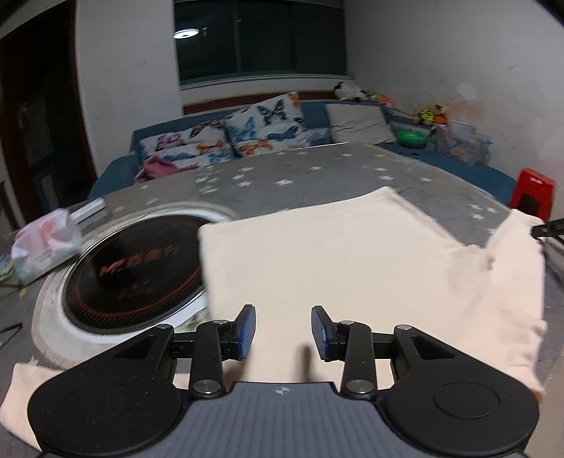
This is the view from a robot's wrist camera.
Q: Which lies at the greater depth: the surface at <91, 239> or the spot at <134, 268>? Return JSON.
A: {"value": "surface at <91, 239>"}
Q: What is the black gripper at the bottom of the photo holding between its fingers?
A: Nothing that can be seen
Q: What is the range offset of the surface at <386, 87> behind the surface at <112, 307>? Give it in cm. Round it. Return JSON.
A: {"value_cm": 204}
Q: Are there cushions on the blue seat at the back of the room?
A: Yes, there are cushions on the blue seat.
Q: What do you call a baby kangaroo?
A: A baby kangaroo is called a joey.
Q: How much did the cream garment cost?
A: I can't tell the garment's price from the photo.
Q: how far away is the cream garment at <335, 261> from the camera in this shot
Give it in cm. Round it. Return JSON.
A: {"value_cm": 26}
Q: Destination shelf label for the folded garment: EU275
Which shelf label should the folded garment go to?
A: The folded garment should go to the shelf labelled EU275.
